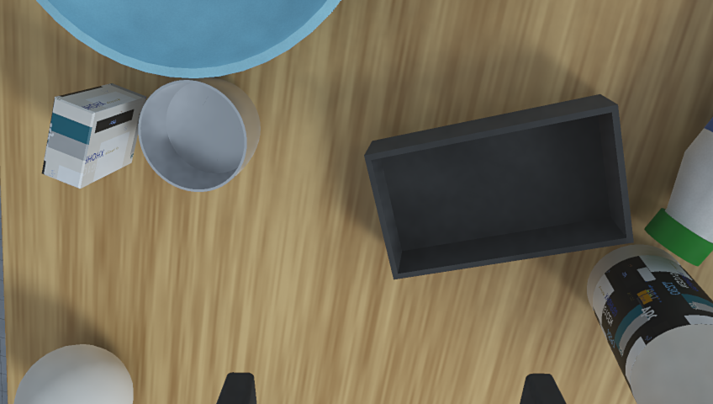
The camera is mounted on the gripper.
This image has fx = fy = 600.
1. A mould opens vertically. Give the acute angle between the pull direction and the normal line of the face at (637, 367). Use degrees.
approximately 90 degrees
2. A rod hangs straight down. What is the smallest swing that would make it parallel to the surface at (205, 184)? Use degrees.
approximately 2 degrees
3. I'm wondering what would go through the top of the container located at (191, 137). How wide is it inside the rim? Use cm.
approximately 6 centimetres
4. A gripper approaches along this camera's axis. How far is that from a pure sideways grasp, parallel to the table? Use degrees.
approximately 70 degrees
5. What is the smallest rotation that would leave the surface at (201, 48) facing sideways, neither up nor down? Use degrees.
approximately 31 degrees
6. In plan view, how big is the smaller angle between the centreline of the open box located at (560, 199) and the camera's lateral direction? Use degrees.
approximately 13 degrees
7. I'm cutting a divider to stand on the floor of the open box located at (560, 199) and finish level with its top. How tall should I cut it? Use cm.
approximately 3 centimetres
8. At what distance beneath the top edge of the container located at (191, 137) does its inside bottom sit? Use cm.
approximately 3 centimetres
